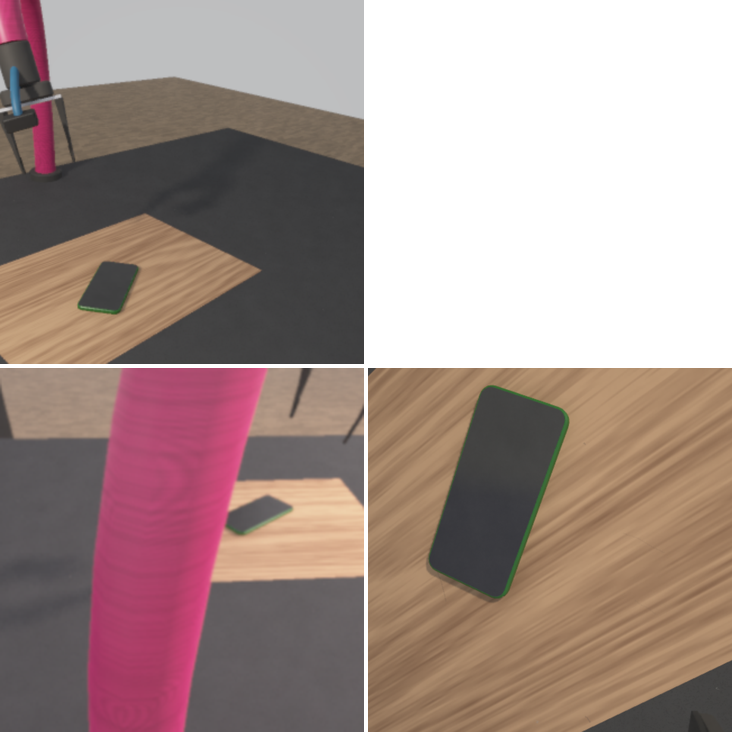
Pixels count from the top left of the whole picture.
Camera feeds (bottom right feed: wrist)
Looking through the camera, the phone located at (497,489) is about 12.4 in away.
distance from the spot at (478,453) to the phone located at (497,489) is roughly 1.3 in
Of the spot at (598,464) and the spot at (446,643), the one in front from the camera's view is the spot at (598,464).
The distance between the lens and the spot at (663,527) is 11.4 in.
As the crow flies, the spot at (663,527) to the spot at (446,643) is 8.3 in.
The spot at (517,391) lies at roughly 12.3 in from the camera.
